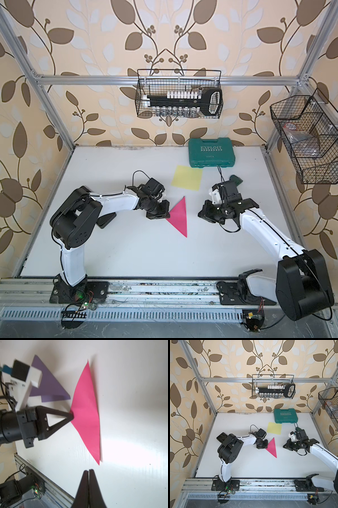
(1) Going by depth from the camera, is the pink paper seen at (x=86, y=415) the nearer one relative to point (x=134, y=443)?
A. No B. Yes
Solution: A.
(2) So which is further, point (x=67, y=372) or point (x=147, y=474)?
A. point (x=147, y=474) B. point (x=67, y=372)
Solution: B.
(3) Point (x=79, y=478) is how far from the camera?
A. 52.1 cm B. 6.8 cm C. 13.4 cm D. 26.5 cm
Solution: D.
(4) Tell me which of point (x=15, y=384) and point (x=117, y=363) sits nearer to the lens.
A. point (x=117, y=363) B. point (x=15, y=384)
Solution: A.
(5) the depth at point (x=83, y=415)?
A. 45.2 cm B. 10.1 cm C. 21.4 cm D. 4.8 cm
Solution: C.
